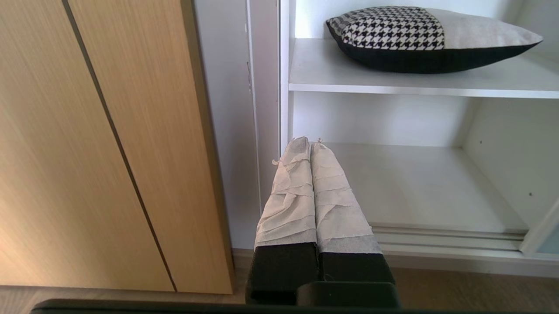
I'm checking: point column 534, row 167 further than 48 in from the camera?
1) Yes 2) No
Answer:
2)
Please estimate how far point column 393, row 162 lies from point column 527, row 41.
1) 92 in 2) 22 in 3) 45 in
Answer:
2)
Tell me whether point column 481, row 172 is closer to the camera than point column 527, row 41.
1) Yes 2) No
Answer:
2)
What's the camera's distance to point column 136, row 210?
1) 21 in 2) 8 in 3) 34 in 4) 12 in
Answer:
1)
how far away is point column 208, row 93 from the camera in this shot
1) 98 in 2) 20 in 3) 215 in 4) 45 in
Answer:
2)
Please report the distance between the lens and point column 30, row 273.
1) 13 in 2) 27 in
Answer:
2)
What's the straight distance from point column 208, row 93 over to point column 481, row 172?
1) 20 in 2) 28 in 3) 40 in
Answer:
3)
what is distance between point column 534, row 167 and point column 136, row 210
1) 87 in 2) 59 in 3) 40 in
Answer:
3)
